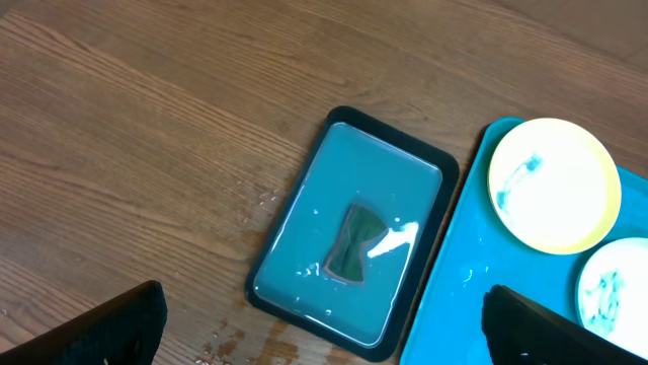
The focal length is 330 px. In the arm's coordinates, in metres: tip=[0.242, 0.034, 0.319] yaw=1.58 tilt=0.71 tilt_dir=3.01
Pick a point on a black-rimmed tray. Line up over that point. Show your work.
Black-rimmed tray: at (304, 253)
Spot straight below the gripper: (292, 273)
Error right in the picture ≈ 0.014 m
Error up in the picture ≈ 0.024 m
Picture right, in the arm's axes = (cos(yaw), sin(yaw)) = (cos(1.58), sin(1.58)) = (-0.009, 1.000)
Picture up, in the arm's axes = (-sin(yaw), cos(yaw)) = (-1.000, -0.009)
Move = error right · picture right + error up · picture up = 0.014 · (-0.009, 1.000) + 0.024 · (-1.000, -0.009) = (-0.024, 0.014) m
Target = tip + move = (0.242, 0.034) + (-0.024, 0.014) = (0.218, 0.048) m
Distance to move = √((-0.024)² + 0.014²) = 0.028 m
Lined up before moving (within 0.02 m)? 0.028 ≥ 0.02, so no
